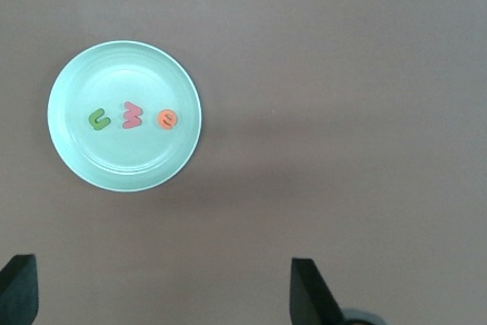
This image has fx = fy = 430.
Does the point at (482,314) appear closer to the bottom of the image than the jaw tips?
yep
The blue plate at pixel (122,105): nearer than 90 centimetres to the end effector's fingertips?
yep
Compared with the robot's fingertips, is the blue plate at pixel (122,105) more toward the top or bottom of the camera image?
top
